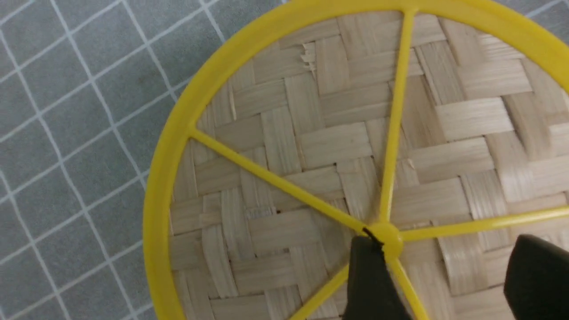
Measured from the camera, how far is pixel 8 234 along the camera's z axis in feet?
0.915

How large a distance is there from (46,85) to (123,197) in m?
0.098

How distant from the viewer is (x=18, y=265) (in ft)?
0.911

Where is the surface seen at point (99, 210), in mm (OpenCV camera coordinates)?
(-125, 30, 270)

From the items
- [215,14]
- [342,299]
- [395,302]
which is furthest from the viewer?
[215,14]

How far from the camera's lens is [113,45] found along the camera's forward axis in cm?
27.6

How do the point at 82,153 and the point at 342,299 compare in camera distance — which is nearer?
the point at 342,299

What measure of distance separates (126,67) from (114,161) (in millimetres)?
64

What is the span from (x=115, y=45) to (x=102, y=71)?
2.1cm

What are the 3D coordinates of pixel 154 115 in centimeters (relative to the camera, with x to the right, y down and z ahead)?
(-8.8, -3.3, 26.9)

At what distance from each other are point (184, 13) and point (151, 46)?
0.103 ft

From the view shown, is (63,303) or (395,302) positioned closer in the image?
(395,302)

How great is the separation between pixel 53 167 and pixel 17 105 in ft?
0.174

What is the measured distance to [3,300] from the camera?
0.913 feet

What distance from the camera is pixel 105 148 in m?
0.272

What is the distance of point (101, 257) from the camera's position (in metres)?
0.268

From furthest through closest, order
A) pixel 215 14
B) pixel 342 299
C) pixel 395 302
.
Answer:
pixel 215 14
pixel 342 299
pixel 395 302

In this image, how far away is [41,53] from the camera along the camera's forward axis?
0.929 ft

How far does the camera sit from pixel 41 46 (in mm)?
283

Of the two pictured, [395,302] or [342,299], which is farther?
[342,299]

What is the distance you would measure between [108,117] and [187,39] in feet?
0.248

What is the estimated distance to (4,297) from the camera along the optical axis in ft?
0.913

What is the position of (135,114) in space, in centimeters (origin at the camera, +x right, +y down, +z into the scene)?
(-10.2, -3.4, 27.1)
